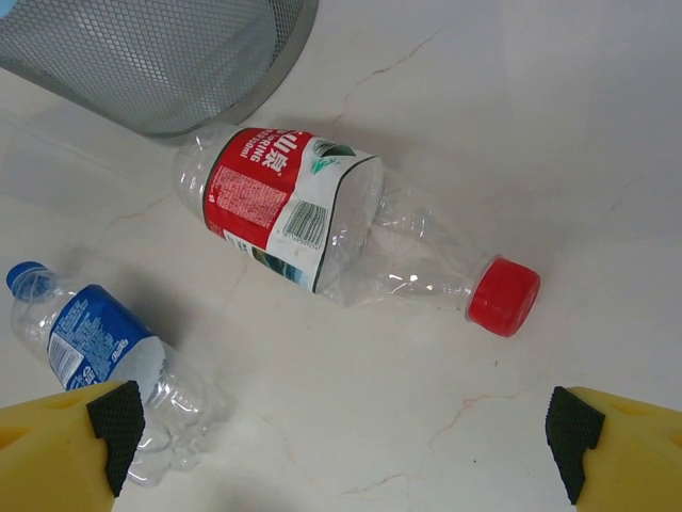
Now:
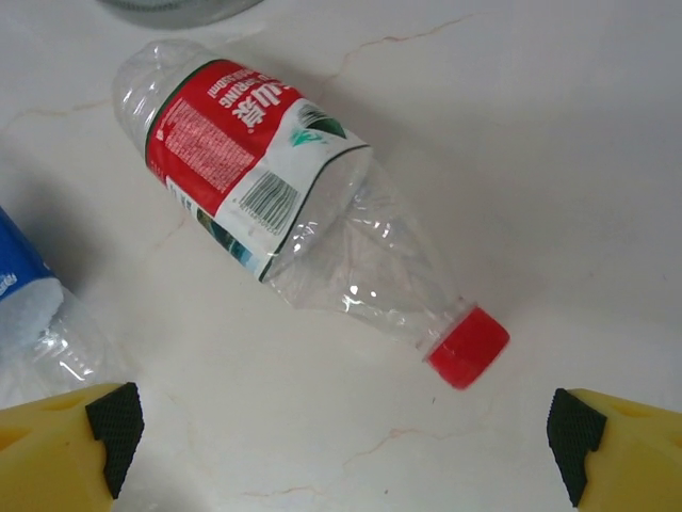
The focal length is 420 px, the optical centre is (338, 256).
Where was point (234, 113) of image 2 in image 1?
[264, 164]
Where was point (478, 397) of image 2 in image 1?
[538, 349]
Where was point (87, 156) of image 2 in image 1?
[164, 239]
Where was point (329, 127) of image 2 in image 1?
[340, 151]
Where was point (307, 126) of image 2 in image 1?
[321, 155]
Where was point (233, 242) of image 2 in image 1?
[285, 266]
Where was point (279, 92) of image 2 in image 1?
[295, 138]
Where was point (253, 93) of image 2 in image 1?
[275, 145]
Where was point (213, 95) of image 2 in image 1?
[245, 155]
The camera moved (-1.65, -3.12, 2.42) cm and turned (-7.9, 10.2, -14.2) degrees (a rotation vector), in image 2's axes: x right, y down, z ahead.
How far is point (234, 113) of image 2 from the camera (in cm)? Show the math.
Same point in image 1: (264, 164)
Lens distortion: small
Without the rotation = (264, 164) rotated by (7.9, -10.2, 14.2) degrees = (214, 69)
Shift in y = 69 - 113 = -44 px
Pixels from centre = 69 - 256 = -187 px
Depth = (focal length · move down - pixels from centre · move ahead) / shift = (420 · (-3.12) - (-187) · 2.42) / (-44) = (-1310.4 - (-452.54)) / (-44) = -857.86 / (-44) = 19.5 cm
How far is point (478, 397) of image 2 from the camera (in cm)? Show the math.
Same point in image 1: (538, 349)
Lens distortion: small
Without the rotation = (538, 349) rotated by (7.9, -10.2, 14.2) degrees = (430, 320)
Shift in y = 320 - 397 = -77 px
Pixels from centre = 320 - 256 = 64 px
Depth = (focal length · move down - pixels from centre · move ahead) / shift = (420 · (-3.12) - 64 · 2.42) / (-77) = (-1310.4 - 154.88) / (-77) = -1465.28 / (-77) = 19.0 cm
